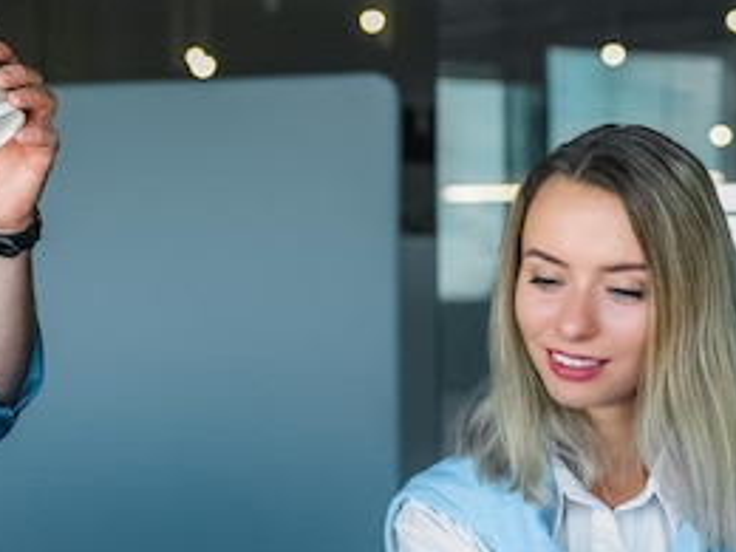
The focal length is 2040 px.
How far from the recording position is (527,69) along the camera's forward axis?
185 inches

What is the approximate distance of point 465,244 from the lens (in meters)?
4.65

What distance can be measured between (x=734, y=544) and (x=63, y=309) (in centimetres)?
141

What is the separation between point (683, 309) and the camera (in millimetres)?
1812

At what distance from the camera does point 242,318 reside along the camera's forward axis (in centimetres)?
283

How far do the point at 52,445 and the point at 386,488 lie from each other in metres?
0.50

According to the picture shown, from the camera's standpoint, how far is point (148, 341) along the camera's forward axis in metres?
2.87

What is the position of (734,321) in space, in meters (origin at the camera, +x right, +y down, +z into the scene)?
(0.33, 0.04, 1.84)

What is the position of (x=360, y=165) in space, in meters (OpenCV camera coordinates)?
(-0.01, -0.15, 2.76)

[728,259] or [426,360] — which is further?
[426,360]

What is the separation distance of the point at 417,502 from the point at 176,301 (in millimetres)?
1142

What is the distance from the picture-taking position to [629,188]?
182cm

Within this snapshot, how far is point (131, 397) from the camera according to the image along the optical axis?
9.38 feet

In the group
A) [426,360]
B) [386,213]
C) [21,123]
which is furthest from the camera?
[426,360]

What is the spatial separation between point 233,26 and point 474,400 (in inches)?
120

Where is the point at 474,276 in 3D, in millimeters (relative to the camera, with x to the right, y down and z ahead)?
(241, 0, 4646)

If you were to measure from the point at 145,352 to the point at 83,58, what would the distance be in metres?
2.22

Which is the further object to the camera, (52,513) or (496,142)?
(496,142)

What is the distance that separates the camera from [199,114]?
2852 millimetres

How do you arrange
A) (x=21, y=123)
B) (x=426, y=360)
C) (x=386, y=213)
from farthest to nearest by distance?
(x=426, y=360), (x=386, y=213), (x=21, y=123)

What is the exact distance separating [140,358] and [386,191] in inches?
16.9

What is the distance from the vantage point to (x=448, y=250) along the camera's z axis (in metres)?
4.66

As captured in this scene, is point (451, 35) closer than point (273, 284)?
No
